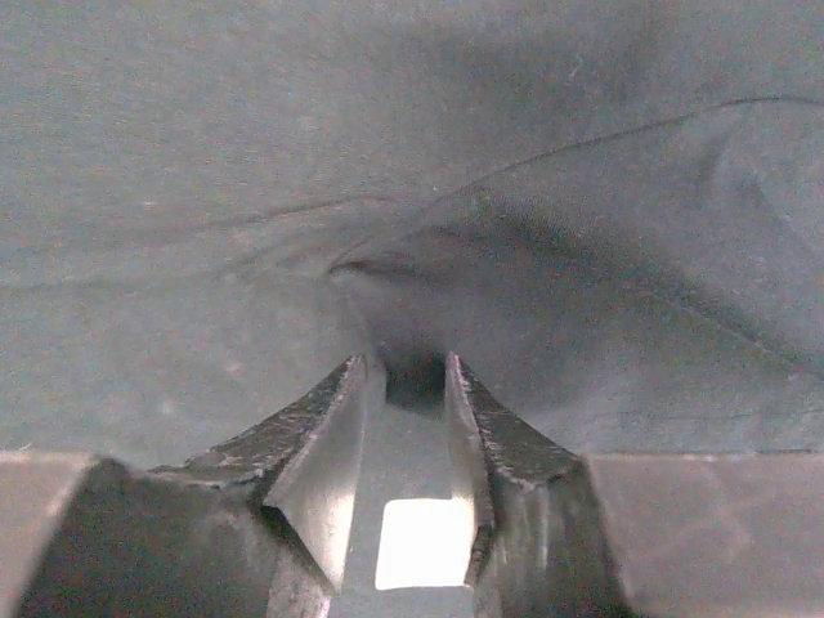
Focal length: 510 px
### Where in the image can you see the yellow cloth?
I can't tell, because I don't see any yellow cloth.

